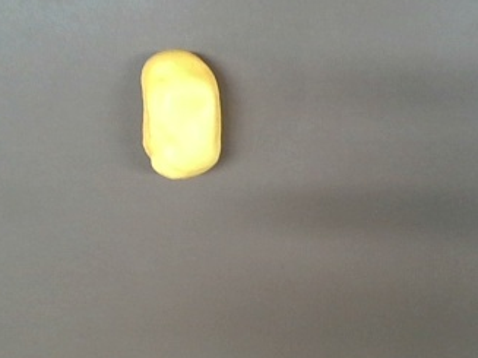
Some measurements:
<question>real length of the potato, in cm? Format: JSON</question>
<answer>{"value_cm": 8.9}</answer>
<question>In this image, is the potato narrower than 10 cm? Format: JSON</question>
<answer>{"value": true}</answer>
